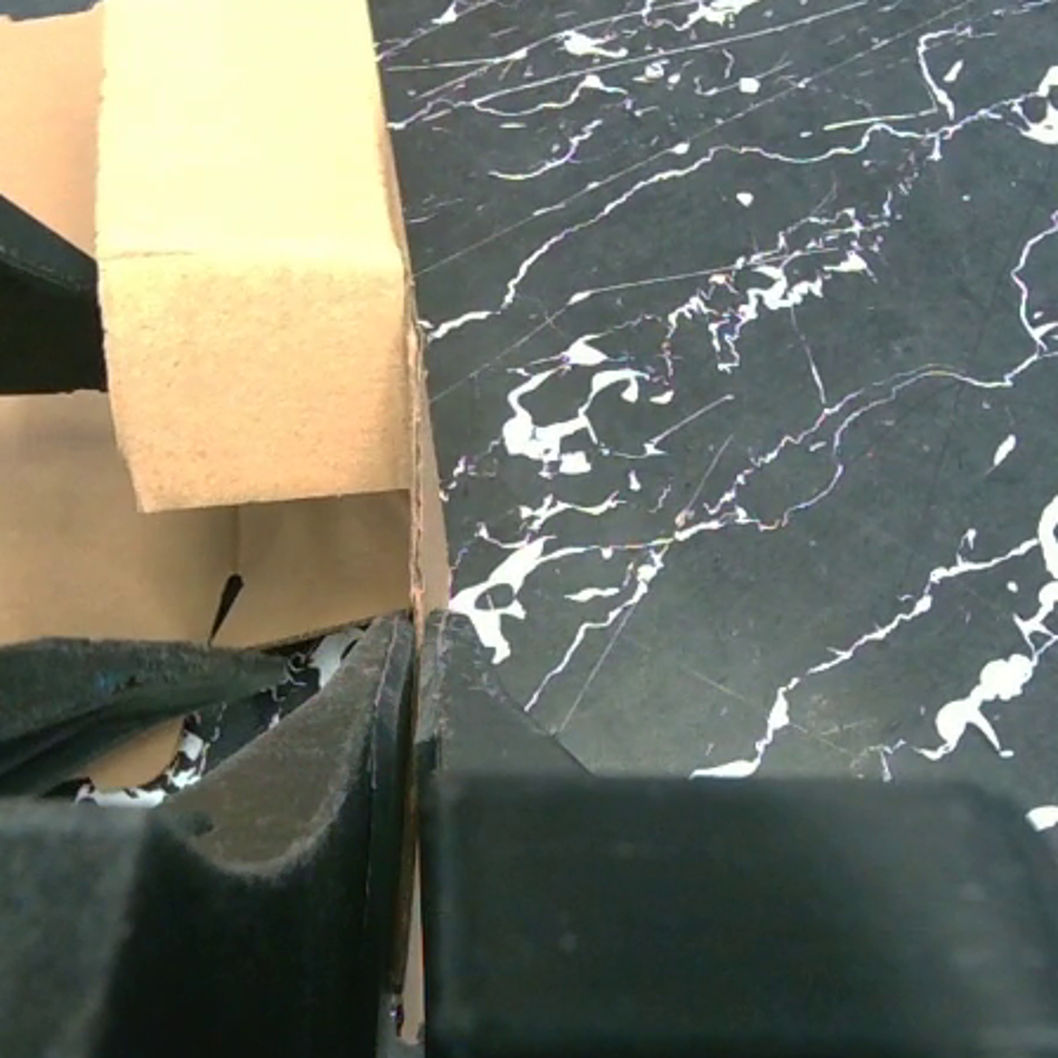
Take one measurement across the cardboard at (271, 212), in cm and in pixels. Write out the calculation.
Physical span ~ 4.6 cm
Edge pixels: (98, 227), (394, 202)
Span in pixels = sqrt((394 - 98)**2 + (227 - 202)**2) = 297 px
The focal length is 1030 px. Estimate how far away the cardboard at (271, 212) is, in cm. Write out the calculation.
Depth = focal length * physical span / span in pixels = 1030 * 4.6 / 297 = 16.0 cm
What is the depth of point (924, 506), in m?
0.248
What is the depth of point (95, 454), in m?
0.263
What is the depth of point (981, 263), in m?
0.283
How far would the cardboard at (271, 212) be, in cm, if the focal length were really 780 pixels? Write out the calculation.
Depth = focal length * physical span / span in pixels = 780 * 4.6 / 297 = 12.1 cm
